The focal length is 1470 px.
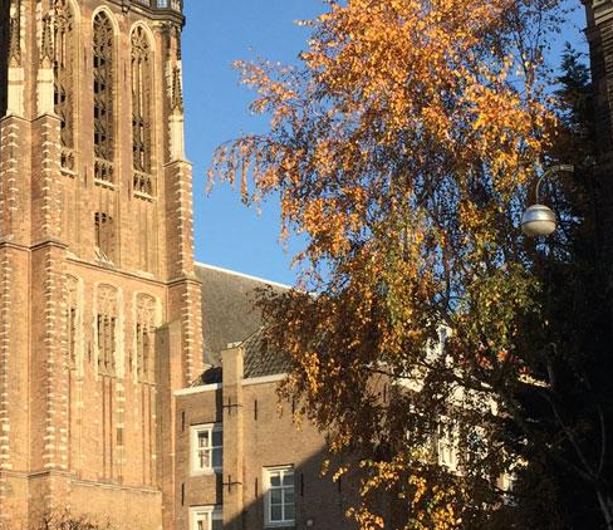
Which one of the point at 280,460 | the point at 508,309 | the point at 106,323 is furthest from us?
the point at 106,323

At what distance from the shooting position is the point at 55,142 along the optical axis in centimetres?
7207

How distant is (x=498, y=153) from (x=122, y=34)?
203ft

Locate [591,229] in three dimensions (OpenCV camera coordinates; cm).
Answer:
(394, -49, 2027)

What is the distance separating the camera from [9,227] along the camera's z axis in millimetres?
70293

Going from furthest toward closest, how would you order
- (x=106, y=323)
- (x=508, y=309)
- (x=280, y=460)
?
1. (x=106, y=323)
2. (x=280, y=460)
3. (x=508, y=309)

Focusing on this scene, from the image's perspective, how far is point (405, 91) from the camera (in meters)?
20.4

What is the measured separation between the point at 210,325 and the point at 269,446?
35.4 metres

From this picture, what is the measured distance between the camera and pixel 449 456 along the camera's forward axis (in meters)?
30.9

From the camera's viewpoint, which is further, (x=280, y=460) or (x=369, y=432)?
(x=280, y=460)

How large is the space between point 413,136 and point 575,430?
4618 mm

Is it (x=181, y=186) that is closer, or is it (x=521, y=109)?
(x=521, y=109)

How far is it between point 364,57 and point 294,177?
217 cm

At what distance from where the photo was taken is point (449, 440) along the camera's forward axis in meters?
21.8

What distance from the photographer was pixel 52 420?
6626cm

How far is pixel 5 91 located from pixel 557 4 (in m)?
57.6

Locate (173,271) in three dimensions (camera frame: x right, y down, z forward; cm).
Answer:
(-670, 33, 7493)

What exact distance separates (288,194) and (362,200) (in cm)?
140

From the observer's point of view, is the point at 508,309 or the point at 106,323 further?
the point at 106,323

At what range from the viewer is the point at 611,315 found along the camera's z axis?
783 inches

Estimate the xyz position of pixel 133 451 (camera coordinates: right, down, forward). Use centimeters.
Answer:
(-806, 869, 6991)

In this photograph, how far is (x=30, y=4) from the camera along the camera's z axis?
74587 millimetres

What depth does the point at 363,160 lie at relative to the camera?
2102 cm
